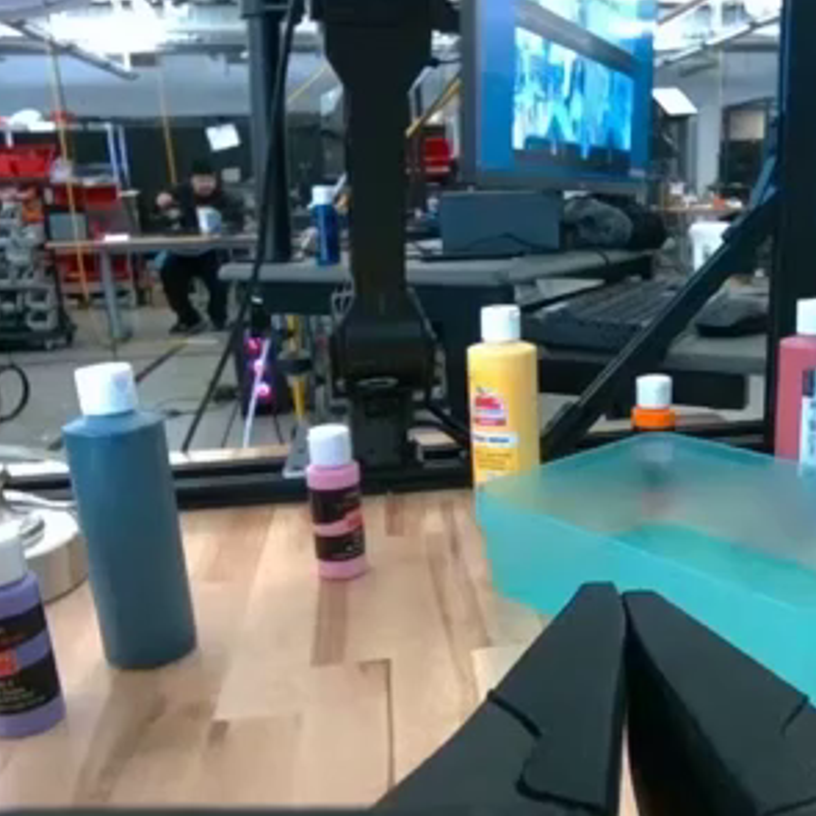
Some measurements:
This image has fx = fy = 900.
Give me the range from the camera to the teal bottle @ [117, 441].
45.7 centimetres

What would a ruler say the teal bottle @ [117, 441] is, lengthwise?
16.6 centimetres

